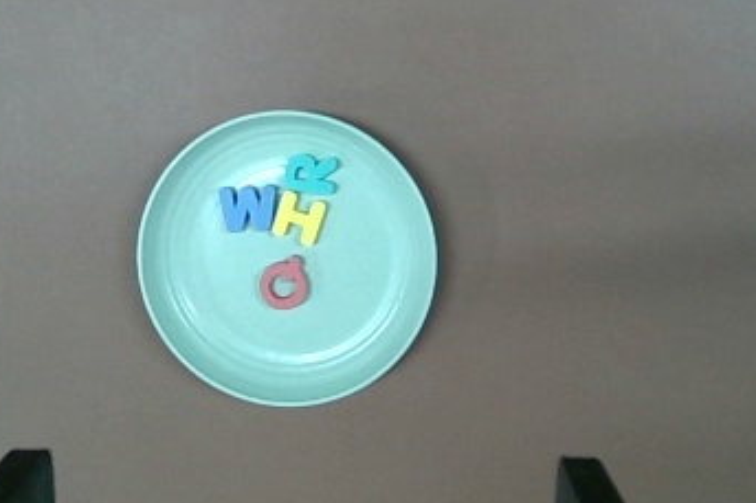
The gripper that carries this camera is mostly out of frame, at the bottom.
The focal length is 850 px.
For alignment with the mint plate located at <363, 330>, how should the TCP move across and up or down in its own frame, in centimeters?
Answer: Go 1.2 centimeters to the right and 8.0 centimeters down.
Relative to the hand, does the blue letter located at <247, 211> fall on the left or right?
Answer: Left!
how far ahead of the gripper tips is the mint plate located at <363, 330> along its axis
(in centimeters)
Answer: Around 42.0 centimeters forward.
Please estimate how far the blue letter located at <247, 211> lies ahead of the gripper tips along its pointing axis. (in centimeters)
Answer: I'd say 42.1 centimeters.
